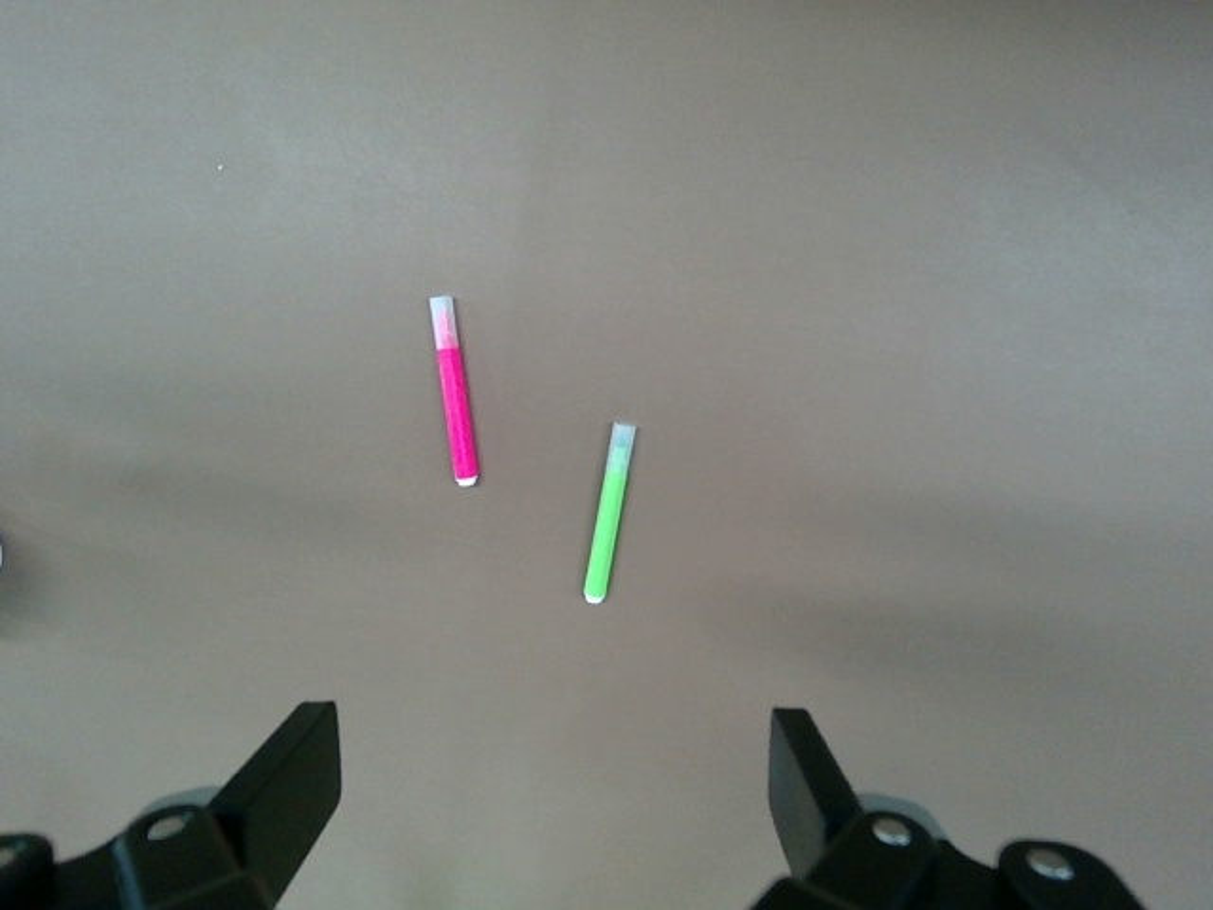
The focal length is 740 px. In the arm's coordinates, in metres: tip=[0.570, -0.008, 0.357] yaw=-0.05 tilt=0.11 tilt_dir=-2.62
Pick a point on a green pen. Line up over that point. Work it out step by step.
Green pen: pixel (620, 435)
Where the gripper would land: (636, 453)
Error right in the image ≈ -0.011 m
Error up in the image ≈ 0.013 m
Image right, in the arm's axes = (cos(yaw), sin(yaw)) = (cos(-0.05), sin(-0.05)) = (0.999, -0.050)
Image up, in the arm's axes = (-sin(yaw), cos(yaw)) = (0.050, 0.999)
Move = error right × image right + error up × image up = -0.011 × (0.999, -0.050) + 0.013 × (0.050, 0.999) = (-0.010, 0.014) m
Goal = tip + move = (0.570, -0.008) + (-0.010, 0.014) = (0.560, 0.006) m
Length of the move = √((-0.010)² + 0.014²) = 0.017 m
Lined up to begin with (within 0.02 m)? 0.017 < 0.02, so yes
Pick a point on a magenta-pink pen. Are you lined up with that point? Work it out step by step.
Magenta-pink pen: pixel (452, 380)
Where the gripper would land: (636, 453)
Error right in the image ≈ -0.127 m
Error up in the image ≈ 0.054 m
Image right, in the arm's axes = (cos(yaw), sin(yaw)) = (cos(-0.05), sin(-0.05)) = (0.999, -0.050)
Image up, in the arm's axes = (-sin(yaw), cos(yaw)) = (0.050, 0.999)
Move = error right × image right + error up × image up = -0.127 × (0.999, -0.050) + 0.054 × (0.050, 0.999) = (-0.124, 0.060) m
Goal = tip + move = (0.570, -0.008) + (-0.124, 0.060) = (0.446, 0.052) m
Length of the move = √((-0.124)² + 0.060²) = 0.138 m
Lined up (within 0.02 m)? 0.138 ≥ 0.02, so no
